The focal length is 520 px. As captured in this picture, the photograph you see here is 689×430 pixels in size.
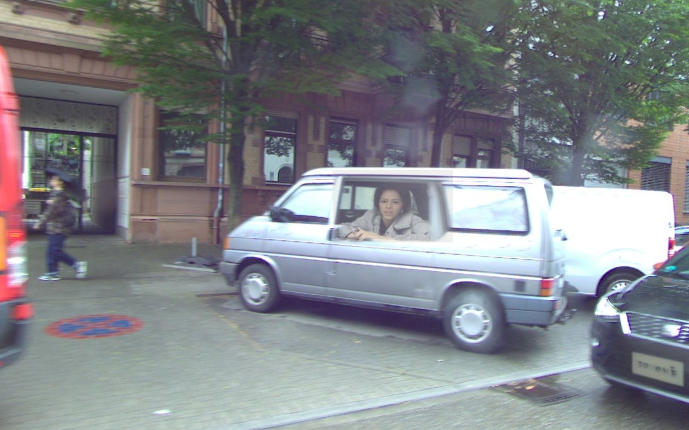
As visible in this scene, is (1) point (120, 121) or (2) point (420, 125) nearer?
(1) point (120, 121)

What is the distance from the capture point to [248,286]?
277 inches

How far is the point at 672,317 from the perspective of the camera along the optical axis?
377 centimetres

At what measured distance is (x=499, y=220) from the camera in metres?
5.68

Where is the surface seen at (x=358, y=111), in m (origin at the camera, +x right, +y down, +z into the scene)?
(0.43, -3.03, 15.81)

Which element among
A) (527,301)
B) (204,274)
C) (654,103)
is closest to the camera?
(527,301)

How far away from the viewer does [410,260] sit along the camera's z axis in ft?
19.5

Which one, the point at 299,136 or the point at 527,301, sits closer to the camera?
the point at 527,301

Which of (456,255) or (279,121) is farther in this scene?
(279,121)

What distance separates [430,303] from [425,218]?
0.93 meters

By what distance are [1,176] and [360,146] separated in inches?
510

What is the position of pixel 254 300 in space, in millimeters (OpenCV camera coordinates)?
(-1213, 1105, 7000)

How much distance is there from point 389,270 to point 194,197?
8693 millimetres

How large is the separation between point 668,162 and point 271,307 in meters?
24.3

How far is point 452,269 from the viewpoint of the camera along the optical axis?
5703 millimetres

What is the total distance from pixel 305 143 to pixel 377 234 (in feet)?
30.1

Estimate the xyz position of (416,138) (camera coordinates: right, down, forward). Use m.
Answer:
(2.35, -2.41, 16.98)

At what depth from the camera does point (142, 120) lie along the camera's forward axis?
12.9m

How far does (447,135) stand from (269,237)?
39.8 ft

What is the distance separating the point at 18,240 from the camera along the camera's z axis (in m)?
3.38

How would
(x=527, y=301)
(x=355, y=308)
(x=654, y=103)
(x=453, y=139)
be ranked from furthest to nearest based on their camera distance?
(x=453, y=139)
(x=654, y=103)
(x=355, y=308)
(x=527, y=301)

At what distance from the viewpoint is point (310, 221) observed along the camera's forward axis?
6.63 m

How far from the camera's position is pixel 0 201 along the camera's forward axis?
3.35 m
